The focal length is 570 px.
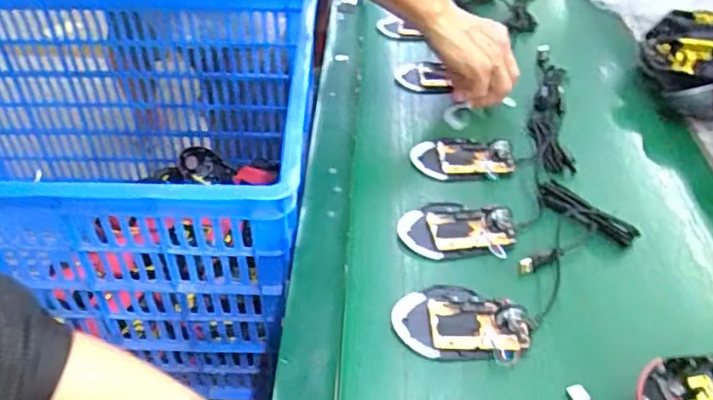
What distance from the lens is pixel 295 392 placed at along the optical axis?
17.61 inches

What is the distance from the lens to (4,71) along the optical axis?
0.912 metres

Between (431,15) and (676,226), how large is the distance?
32.4 cm

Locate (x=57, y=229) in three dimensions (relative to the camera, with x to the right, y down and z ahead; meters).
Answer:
(-0.303, 0.030, 0.560)

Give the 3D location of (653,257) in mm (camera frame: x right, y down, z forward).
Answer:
(277, 54, 560)

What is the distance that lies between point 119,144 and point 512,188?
0.726 metres

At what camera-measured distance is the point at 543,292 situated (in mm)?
526

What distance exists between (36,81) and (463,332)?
82.9 centimetres

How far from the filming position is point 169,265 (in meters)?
0.618

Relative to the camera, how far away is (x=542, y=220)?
58.9 centimetres

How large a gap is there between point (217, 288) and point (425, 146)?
283mm

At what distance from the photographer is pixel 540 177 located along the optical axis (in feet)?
2.101

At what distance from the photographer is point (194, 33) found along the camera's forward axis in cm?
89.3

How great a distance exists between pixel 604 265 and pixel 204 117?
69.3 centimetres

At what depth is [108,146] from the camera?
3.360 ft

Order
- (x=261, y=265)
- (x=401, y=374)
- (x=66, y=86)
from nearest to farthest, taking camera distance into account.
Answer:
(x=401, y=374) → (x=261, y=265) → (x=66, y=86)

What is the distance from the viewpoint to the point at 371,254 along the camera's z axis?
55.5 cm

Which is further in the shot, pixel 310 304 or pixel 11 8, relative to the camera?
pixel 11 8

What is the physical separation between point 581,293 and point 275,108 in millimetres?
608

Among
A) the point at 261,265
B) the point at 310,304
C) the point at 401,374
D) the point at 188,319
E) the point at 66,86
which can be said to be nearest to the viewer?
the point at 401,374

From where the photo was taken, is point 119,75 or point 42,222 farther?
point 119,75

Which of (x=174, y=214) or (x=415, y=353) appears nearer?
(x=415, y=353)

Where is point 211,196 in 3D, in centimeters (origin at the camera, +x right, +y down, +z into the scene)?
(-13.3, -0.4, 51.9)
